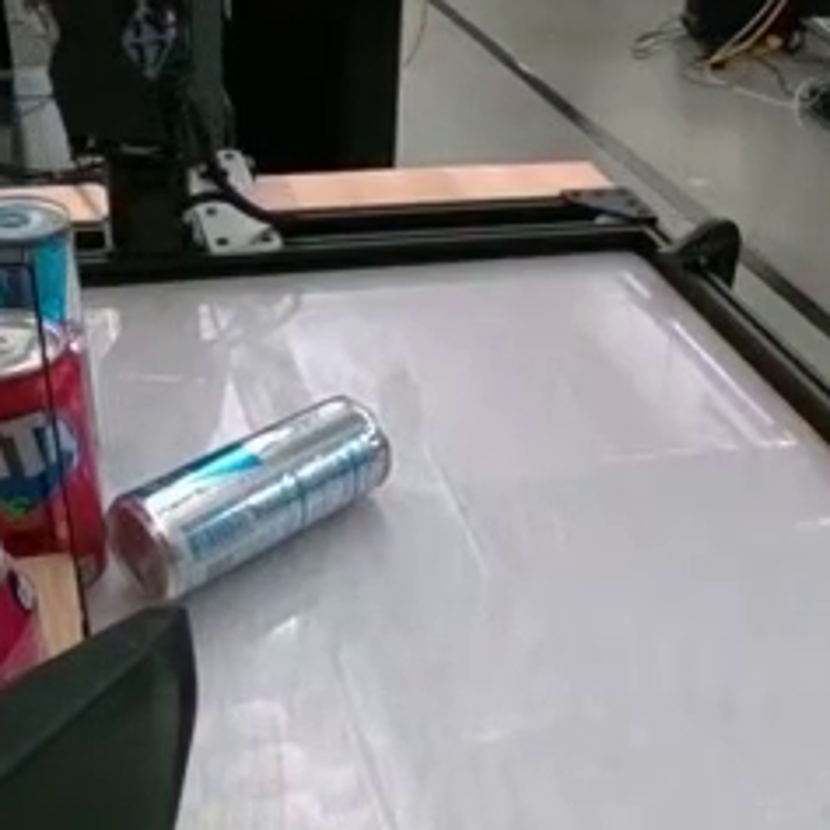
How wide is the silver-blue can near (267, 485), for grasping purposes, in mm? About 51 mm.
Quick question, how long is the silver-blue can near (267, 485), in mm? About 137 mm.
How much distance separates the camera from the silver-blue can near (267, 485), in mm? About 521 mm.
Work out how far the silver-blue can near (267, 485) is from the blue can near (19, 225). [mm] About 165 mm.
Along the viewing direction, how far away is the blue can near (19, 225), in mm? About 522 mm.
